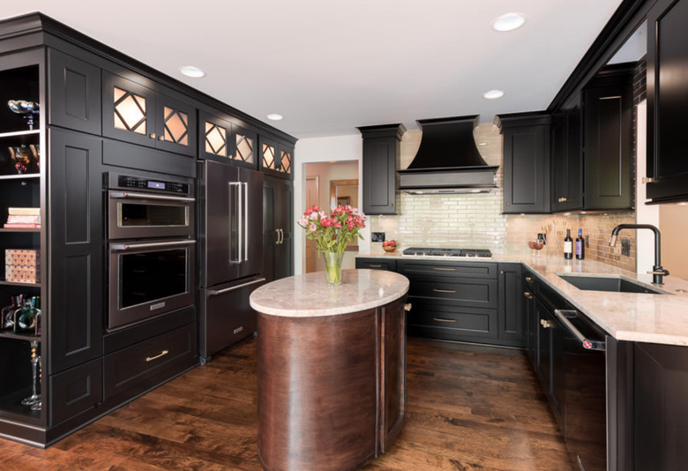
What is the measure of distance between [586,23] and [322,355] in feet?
8.31

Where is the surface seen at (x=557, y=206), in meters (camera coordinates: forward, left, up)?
(3.63, -2.17, 0.29)

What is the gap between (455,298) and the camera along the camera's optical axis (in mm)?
3945

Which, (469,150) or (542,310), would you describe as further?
(469,150)

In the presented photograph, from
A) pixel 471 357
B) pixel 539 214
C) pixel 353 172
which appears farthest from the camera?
pixel 353 172

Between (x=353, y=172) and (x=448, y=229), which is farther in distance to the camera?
(x=353, y=172)

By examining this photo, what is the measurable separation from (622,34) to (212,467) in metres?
3.47

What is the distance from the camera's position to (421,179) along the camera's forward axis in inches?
169

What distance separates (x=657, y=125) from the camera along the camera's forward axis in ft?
5.49

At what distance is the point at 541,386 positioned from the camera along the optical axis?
9.24ft

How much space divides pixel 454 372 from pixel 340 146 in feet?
11.1

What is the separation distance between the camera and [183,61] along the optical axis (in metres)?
2.76

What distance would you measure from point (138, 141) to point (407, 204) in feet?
10.6

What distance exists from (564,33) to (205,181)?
3.06 m

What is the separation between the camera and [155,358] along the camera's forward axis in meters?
2.92

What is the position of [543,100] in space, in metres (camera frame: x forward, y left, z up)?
(3.59, -2.00, 1.36)

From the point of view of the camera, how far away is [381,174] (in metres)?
4.59

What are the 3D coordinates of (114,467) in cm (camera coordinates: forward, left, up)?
(196, 126, -127)

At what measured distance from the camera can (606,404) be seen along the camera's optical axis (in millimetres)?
1405

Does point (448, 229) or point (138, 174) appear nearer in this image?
point (138, 174)

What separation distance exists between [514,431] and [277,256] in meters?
3.38

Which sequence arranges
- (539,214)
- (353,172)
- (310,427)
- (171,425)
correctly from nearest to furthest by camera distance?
(310,427)
(171,425)
(539,214)
(353,172)

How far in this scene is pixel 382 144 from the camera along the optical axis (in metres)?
4.58
